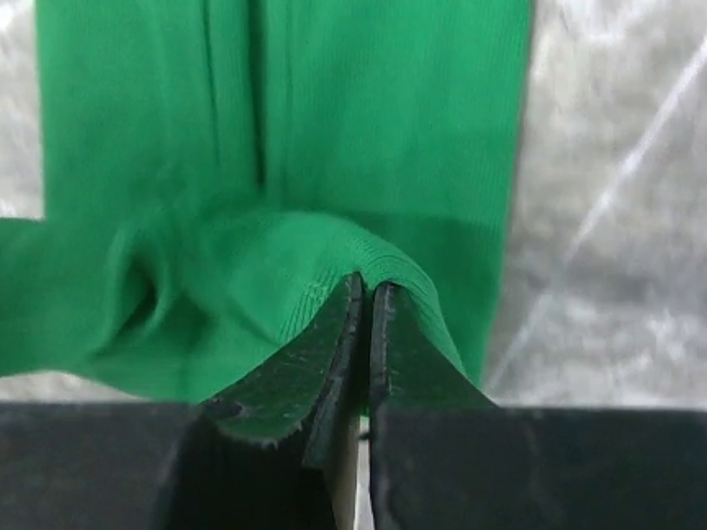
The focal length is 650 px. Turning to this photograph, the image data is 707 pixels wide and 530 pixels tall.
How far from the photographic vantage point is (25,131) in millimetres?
269

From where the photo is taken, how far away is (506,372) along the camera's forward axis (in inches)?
9.02

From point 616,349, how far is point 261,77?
0.502ft

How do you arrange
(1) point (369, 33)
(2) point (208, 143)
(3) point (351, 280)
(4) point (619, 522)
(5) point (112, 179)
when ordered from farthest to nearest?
(5) point (112, 179)
(2) point (208, 143)
(1) point (369, 33)
(3) point (351, 280)
(4) point (619, 522)

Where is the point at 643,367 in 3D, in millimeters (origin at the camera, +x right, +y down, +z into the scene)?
(98, 34, 213)

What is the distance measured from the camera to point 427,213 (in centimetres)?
21.3

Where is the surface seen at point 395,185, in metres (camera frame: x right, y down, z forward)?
(0.014, -0.027, 0.214)

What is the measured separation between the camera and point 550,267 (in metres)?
0.21

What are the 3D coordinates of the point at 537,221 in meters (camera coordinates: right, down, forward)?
(0.062, -0.015, 0.212)

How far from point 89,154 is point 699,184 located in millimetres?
220

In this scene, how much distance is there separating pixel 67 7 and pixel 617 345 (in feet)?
0.77

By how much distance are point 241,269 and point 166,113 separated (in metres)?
0.07

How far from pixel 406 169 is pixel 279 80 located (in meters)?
0.05

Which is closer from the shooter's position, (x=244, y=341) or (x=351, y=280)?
(x=351, y=280)

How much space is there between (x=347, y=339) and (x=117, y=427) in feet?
0.23

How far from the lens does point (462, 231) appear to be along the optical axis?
21.3 cm

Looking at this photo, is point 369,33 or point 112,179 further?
point 112,179

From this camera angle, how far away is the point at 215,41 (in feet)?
0.72

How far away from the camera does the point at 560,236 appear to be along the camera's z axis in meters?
0.21

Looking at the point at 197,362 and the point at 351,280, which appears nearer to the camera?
the point at 351,280

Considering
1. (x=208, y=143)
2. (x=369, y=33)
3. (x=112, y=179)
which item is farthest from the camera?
(x=112, y=179)

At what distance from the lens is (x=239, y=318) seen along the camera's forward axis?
212 mm

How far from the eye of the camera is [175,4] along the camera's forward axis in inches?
8.74
